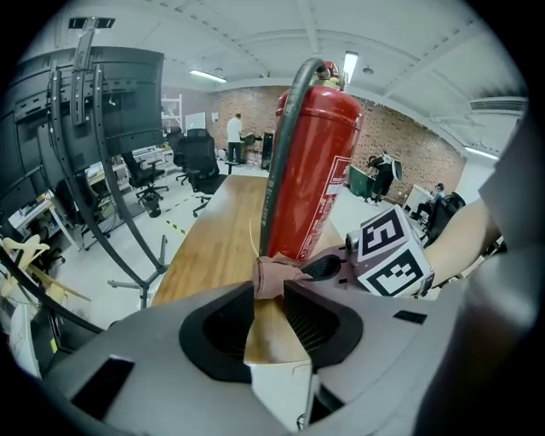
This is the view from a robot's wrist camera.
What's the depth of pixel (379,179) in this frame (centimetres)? Approximately 239 centimetres.
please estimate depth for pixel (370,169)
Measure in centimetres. Approximately 299 centimetres.
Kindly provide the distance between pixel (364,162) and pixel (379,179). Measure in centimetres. Approximately 86 centimetres.
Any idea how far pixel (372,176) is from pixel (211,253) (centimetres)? Approximately 397 centimetres.
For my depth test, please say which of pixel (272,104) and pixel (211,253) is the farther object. Pixel (272,104).
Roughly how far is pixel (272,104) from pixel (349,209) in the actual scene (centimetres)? Approximately 347 centimetres.
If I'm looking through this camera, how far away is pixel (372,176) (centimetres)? Approximately 280 centimetres.
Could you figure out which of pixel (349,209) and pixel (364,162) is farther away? Pixel (364,162).
